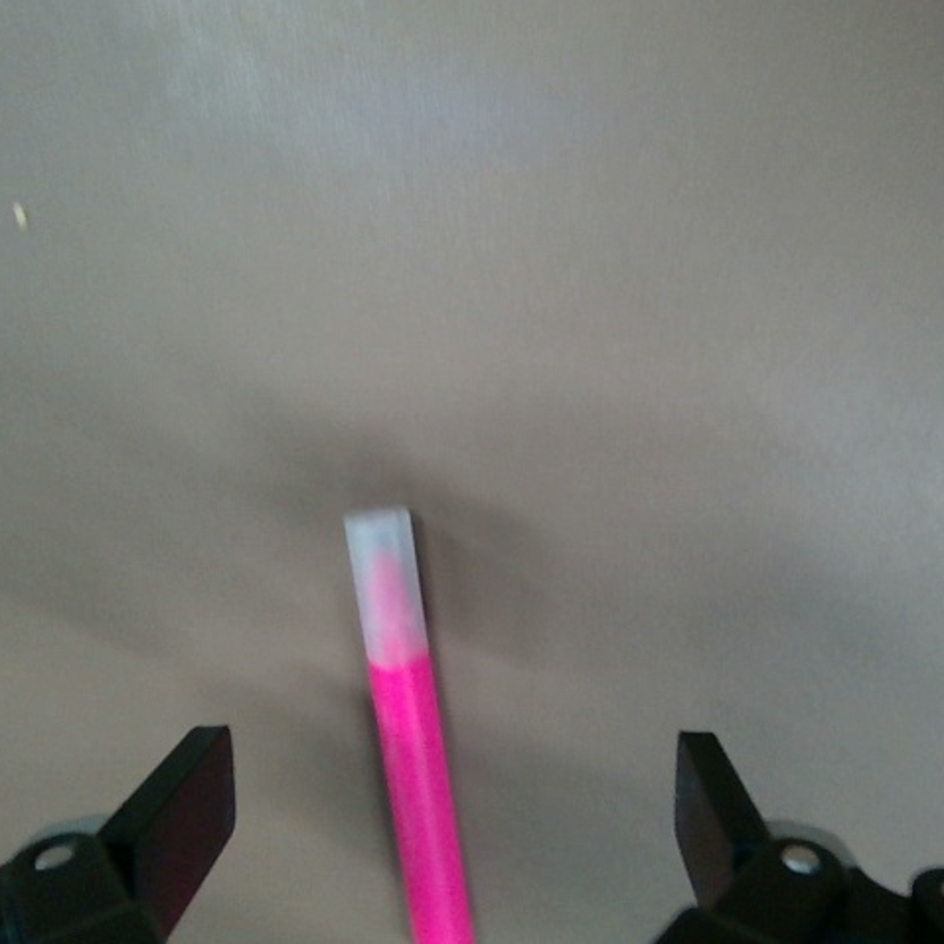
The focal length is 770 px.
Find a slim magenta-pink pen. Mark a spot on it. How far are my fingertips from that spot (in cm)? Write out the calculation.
Where the fingertips would meet: at (464, 751), depth ~ 16.4 cm
Slim magenta-pink pen: at (407, 747), depth ~ 18.6 cm
Forward = object depth - fingertip depth = 18.6 - 16.4 = 2.2 cm
Right of the fingertips ~ -1.5 cm
Down from the fingertips ~ 0.7 cm
Distance = sqrt(forward**2 + right**2 + down**2) = sqrt(2.2**2 + (-1.5)**2 + 0.7**2) = 2.8 cm
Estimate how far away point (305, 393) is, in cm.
17.5
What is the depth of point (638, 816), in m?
0.203
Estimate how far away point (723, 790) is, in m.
0.124
